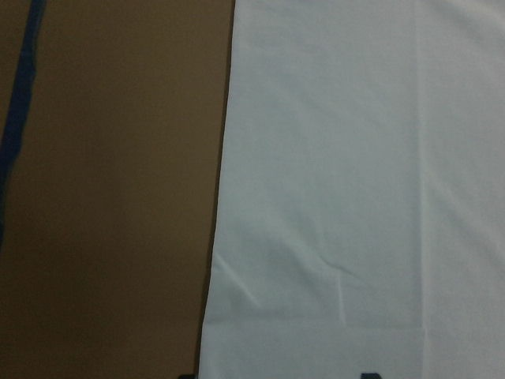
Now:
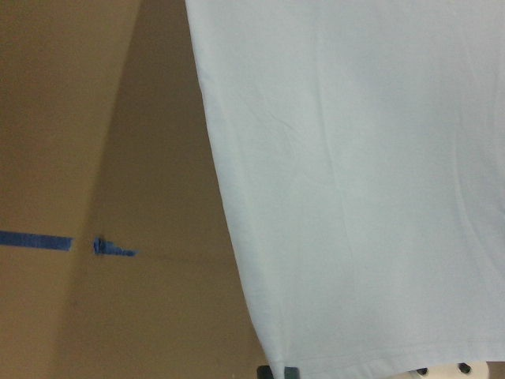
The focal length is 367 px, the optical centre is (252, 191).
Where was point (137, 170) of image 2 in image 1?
out of view
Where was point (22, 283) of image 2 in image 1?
out of view
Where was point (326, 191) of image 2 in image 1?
out of view
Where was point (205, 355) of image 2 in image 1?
out of view
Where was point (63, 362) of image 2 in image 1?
out of view
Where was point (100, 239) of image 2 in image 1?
out of view
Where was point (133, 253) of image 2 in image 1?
out of view
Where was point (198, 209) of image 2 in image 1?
out of view
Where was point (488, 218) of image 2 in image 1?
out of view
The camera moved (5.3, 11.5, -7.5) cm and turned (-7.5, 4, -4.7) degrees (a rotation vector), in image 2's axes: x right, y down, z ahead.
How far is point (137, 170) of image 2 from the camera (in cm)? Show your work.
Same point in image 1: out of view, so can't triangulate
Depth ≈ 28.8 cm
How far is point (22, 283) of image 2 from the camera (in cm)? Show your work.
Same point in image 1: out of view, so can't triangulate
Depth ≈ 26.2 cm
